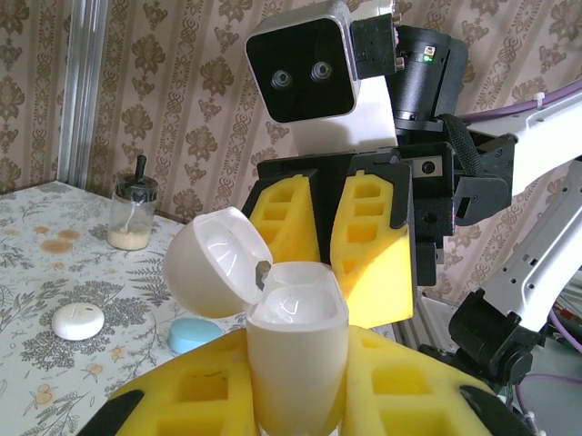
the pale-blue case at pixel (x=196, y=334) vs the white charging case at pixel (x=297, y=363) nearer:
white charging case
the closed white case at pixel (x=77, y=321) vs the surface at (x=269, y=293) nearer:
surface at (x=269, y=293)
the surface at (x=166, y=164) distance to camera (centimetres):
74.3
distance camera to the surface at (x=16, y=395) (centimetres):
30.2
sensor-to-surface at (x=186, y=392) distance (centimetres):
6.8
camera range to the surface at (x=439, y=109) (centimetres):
23.3
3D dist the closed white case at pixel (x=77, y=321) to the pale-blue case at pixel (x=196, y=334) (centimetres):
12.5
